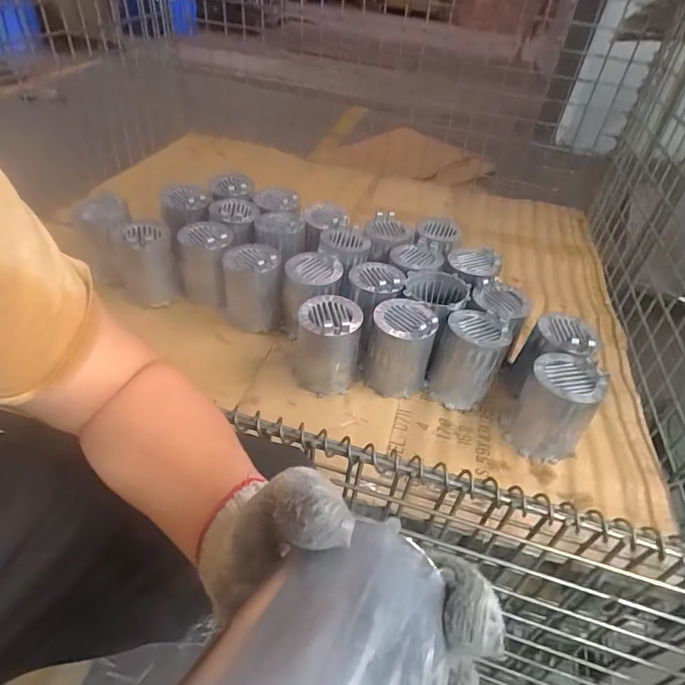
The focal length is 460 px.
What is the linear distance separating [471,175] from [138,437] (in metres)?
2.47

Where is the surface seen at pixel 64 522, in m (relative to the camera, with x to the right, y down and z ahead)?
(-0.239, 0.155, 0.396)

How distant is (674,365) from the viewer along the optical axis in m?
0.65

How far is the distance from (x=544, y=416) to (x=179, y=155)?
43.87 inches

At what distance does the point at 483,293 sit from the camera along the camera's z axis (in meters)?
0.69

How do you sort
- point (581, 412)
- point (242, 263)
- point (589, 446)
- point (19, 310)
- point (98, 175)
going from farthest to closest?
1. point (98, 175)
2. point (242, 263)
3. point (589, 446)
4. point (581, 412)
5. point (19, 310)

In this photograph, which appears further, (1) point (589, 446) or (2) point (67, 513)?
(1) point (589, 446)

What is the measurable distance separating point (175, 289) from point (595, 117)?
40.79 inches

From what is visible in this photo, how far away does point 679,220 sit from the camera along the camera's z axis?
2.369ft

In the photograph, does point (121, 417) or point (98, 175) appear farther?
point (98, 175)

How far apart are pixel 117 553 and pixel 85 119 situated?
98.2cm

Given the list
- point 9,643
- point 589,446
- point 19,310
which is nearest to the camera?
point 19,310

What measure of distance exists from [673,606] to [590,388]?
236 mm

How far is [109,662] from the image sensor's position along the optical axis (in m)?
0.71

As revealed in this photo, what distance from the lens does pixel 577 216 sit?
3.640 ft

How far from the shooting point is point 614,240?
984mm

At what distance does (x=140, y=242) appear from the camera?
2.235 ft

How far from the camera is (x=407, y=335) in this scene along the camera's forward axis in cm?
59.0

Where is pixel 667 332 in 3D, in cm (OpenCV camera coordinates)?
(47.8, -1.4, 67.6)

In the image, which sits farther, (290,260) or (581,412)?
(290,260)

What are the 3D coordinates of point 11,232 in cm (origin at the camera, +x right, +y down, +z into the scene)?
(-18.5, -6.1, 25.7)

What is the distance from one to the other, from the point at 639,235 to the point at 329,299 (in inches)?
25.07

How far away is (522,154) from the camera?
1289 millimetres
